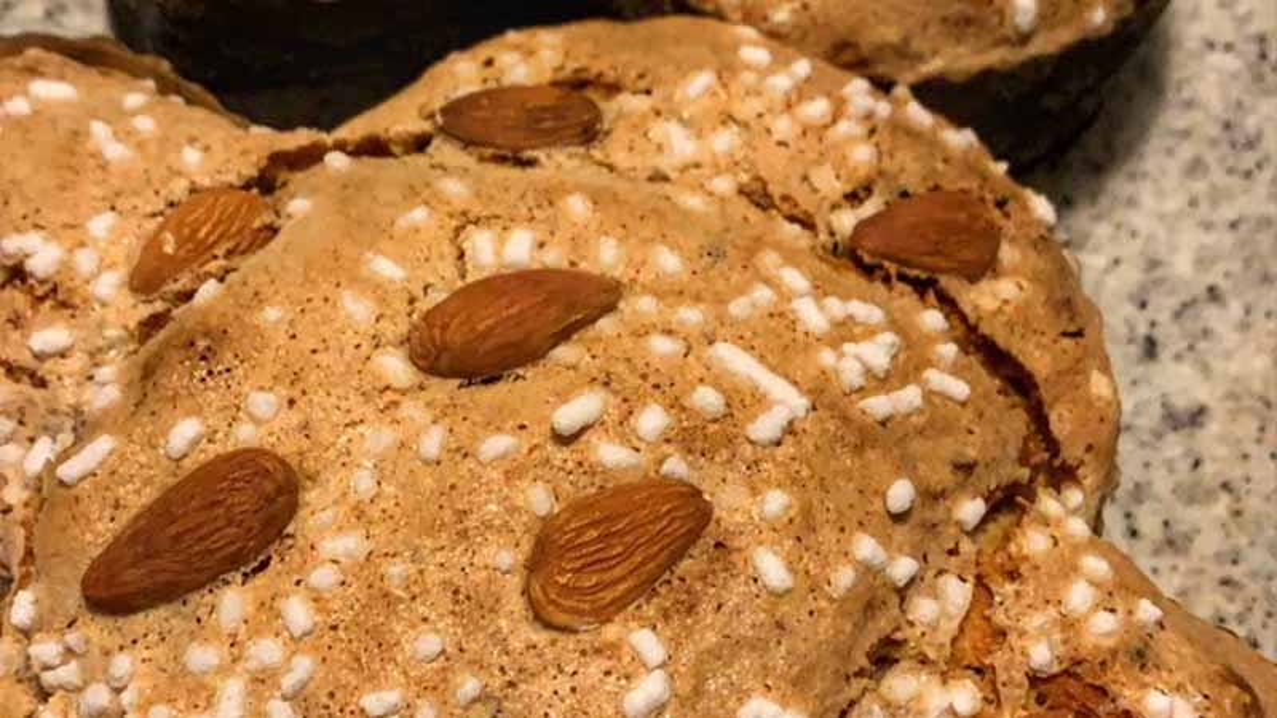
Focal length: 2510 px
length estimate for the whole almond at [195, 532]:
2 cm
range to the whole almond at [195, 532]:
24 cm
